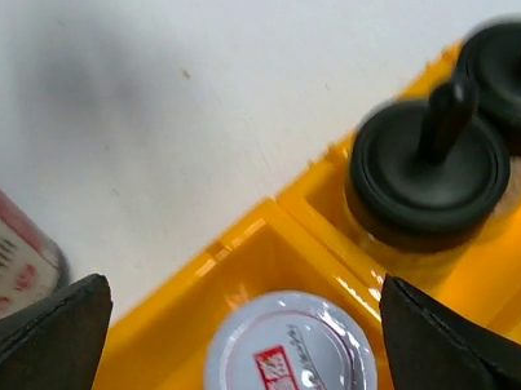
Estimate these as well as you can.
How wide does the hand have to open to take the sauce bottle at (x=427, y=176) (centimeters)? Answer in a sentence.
The breadth of the sauce bottle at (x=427, y=176) is about 5.8 centimeters.
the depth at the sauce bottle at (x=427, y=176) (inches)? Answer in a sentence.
Looking through the camera, the sauce bottle at (x=427, y=176) is about 7.5 inches away.
